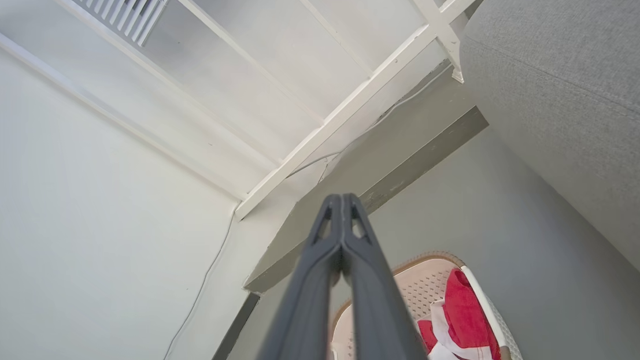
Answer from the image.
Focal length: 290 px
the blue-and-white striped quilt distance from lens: no blue-and-white striped quilt visible
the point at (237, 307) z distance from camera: 102 centimeters
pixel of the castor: castor not visible
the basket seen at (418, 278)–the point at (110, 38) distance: 89 centimeters
